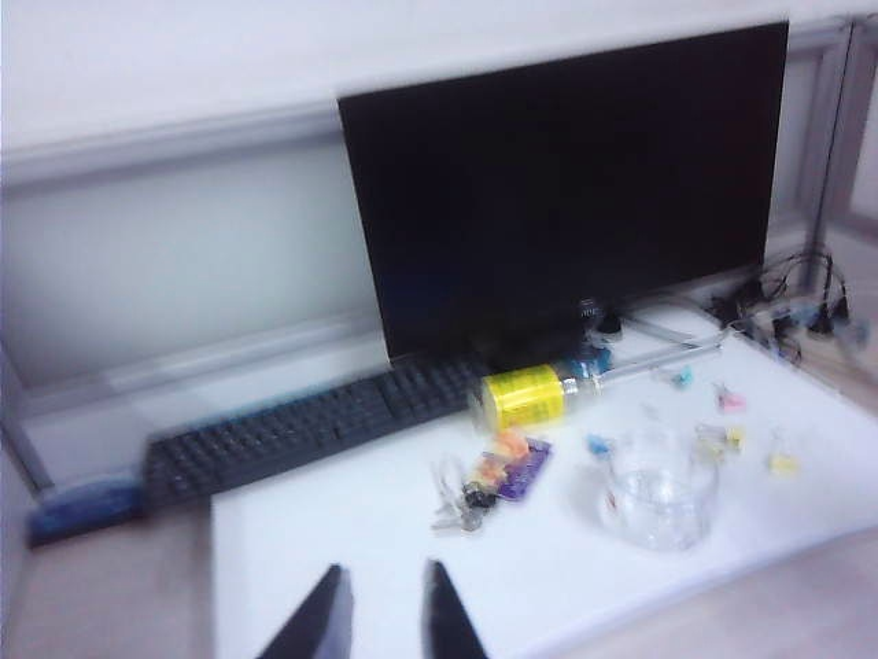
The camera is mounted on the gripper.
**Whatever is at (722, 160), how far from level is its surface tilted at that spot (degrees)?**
88

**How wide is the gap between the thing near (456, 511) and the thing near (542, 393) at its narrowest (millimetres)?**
54

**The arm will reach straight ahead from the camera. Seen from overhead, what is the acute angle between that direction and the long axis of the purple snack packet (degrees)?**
33

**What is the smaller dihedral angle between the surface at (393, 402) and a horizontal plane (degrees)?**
1

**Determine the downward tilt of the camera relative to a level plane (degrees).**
30

